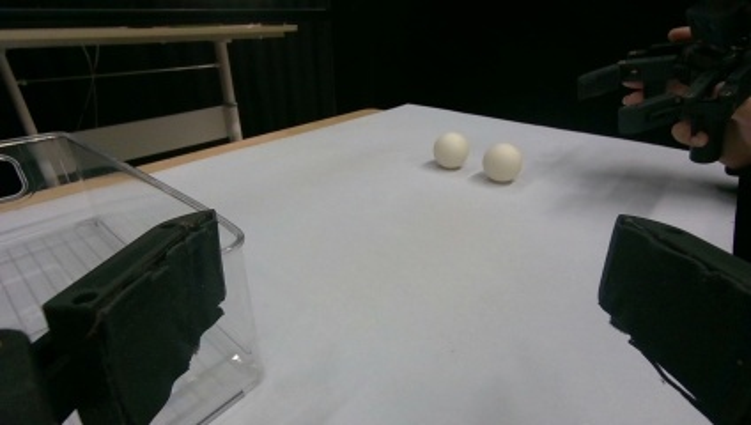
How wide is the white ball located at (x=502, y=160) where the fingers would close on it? 3.8 centimeters.
